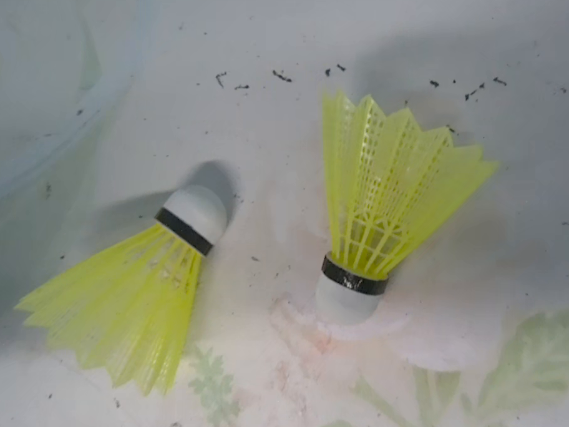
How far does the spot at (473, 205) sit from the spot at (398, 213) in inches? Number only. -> 1.7
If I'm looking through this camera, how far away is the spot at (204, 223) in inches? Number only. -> 7.5
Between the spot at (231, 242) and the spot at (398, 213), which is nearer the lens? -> spot at (398, 213)
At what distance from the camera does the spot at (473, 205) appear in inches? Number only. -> 6.7
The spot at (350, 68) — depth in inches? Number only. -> 7.9
